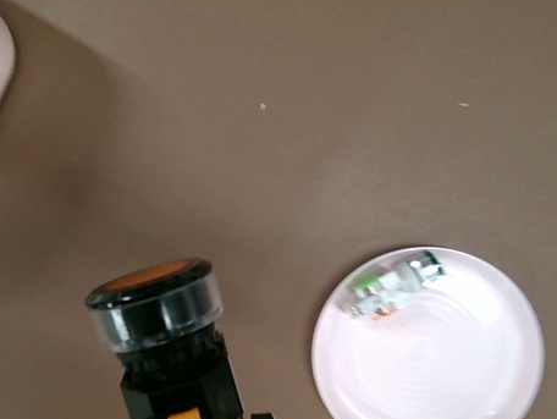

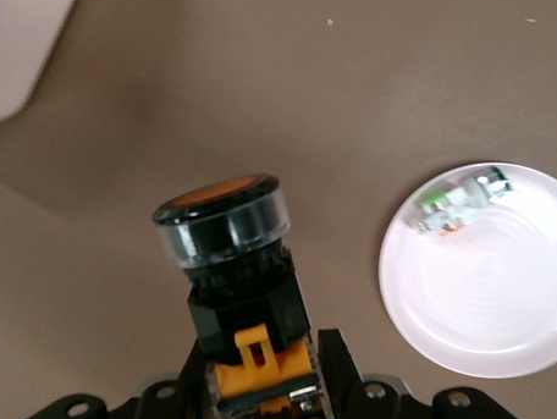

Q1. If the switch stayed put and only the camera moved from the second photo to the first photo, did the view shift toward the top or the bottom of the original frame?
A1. the top

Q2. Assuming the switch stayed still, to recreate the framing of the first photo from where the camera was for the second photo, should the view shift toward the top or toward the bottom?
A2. toward the top

